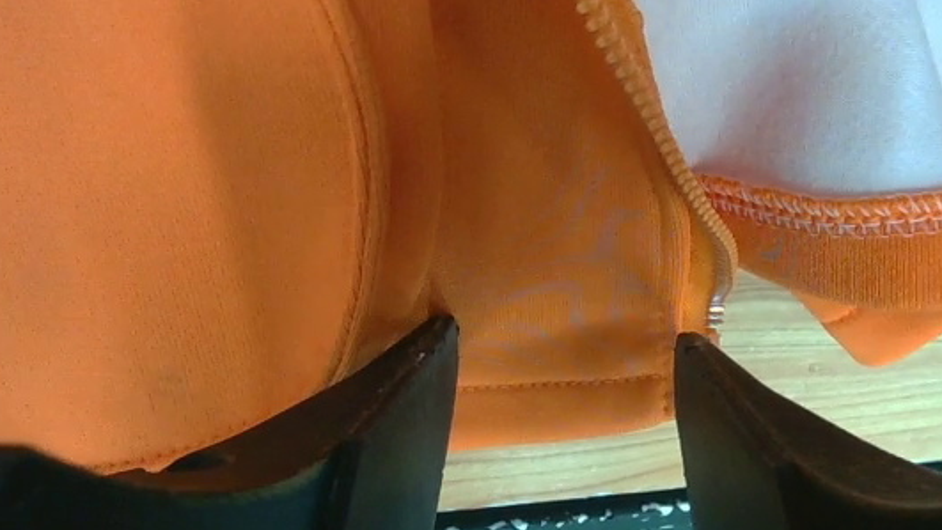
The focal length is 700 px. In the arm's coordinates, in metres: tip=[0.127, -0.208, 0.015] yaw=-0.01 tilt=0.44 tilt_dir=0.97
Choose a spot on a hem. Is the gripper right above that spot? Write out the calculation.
Hem: pixel (556, 394)
Where the gripper would land: (562, 344)
Error right in the image ≈ -0.001 m
Error up in the image ≈ -0.014 m
Image right, in the arm's axes = (cos(yaw), sin(yaw)) = (cos(-0.01), sin(-0.01)) = (1.000, -0.010)
Image up, in the arm's axes = (-sin(yaw), cos(yaw)) = (0.010, 1.000)
Move = error right · image right + error up · image up = -0.001 · (1.000, -0.010) + (-0.014) · (0.010, 1.000) = (-0.001, -0.014) m
New position = tip + move = (0.127, -0.208) + (-0.001, -0.014) = (0.126, -0.222) m
Length of the move = √((-0.001)² + (-0.014)²) = 0.014 m
Lined up (within 0.02 m)? 0.014 < 0.02, so yes
